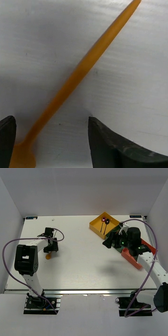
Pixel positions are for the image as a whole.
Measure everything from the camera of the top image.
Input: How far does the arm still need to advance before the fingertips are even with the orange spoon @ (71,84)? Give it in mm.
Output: 14
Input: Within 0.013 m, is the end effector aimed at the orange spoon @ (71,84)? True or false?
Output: false
